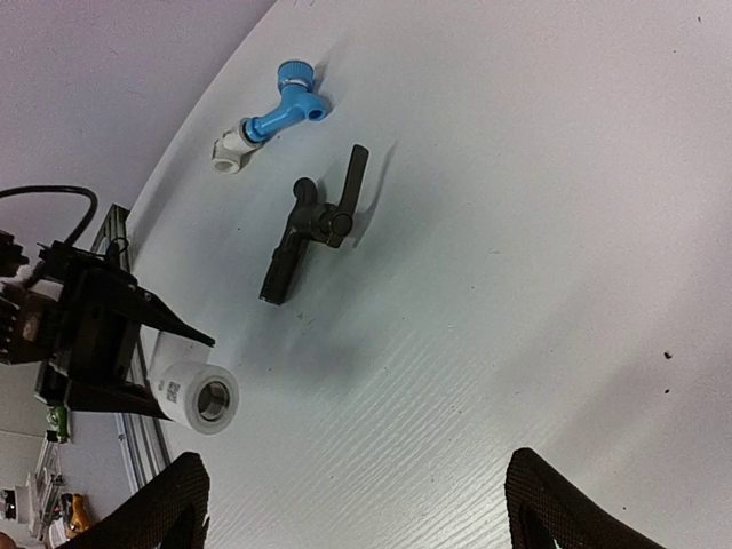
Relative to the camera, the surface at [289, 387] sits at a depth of 28.7 centimetres.
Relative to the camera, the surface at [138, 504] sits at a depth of 6.3 centimetres.
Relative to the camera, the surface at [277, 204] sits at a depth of 36.3 centimetres.
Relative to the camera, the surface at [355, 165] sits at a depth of 27.1 centimetres.
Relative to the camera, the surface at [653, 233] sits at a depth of 16.4 centimetres.
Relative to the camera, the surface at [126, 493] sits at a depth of 40.2 centimetres.
